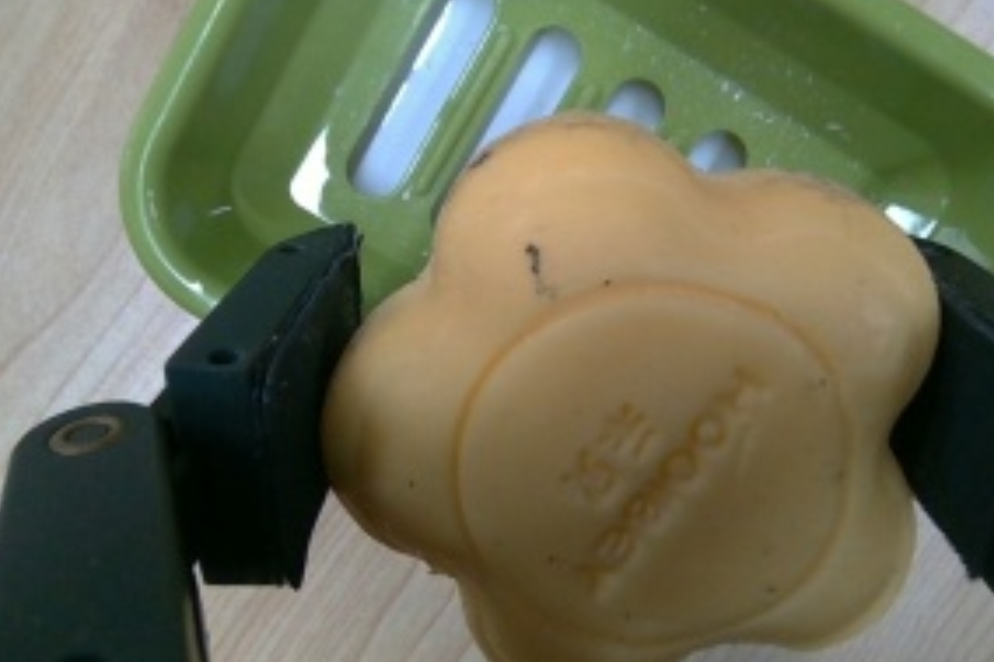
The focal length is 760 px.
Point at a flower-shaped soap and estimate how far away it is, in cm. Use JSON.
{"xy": [621, 394], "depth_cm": 6.2}
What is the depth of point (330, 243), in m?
0.090
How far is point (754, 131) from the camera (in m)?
0.134
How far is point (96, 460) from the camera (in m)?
0.063
